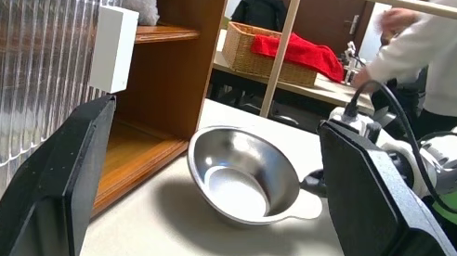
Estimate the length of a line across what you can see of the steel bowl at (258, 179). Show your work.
Physical size ≈ 12.8 cm
Edge pixels: (188, 166), (299, 187)
Size in the image = √((299 − 188)² + (187 − 166)²) = 113 px
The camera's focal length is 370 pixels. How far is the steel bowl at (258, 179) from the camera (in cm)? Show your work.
Depth = focal length × physical size / size in the image = 370 × 12.8 / 113 = 41.9 cm
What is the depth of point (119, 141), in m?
0.48
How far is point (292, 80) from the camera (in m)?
1.14
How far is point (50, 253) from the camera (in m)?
0.07
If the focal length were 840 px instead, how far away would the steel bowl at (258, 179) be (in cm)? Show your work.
Depth = focal length × physical size / size in the image = 840 × 12.8 / 113 = 95.2 cm
